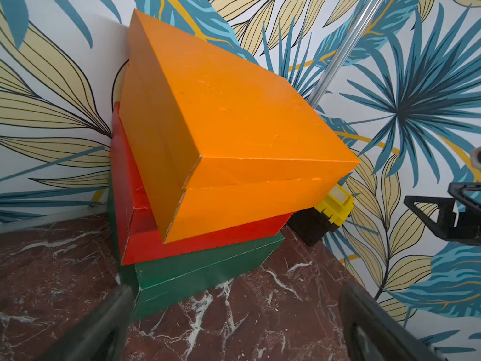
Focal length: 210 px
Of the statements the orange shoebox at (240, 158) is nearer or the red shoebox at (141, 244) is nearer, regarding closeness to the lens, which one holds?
the orange shoebox is nearer

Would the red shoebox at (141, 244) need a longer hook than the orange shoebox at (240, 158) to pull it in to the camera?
yes

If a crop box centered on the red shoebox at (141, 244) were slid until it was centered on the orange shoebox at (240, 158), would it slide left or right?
right

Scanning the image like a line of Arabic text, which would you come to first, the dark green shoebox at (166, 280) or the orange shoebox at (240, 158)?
the orange shoebox

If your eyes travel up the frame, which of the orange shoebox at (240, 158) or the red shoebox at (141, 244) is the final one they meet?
the orange shoebox

